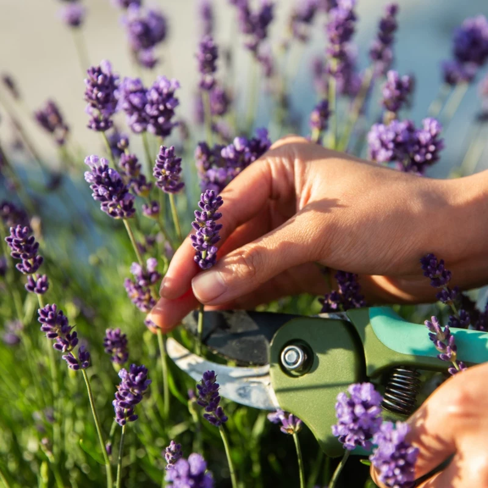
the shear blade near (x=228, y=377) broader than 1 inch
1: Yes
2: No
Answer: 2: No
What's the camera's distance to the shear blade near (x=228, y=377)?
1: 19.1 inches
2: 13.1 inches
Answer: 2: 13.1 inches
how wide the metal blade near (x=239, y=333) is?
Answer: 0.8 inches
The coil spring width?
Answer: 0.5 inches
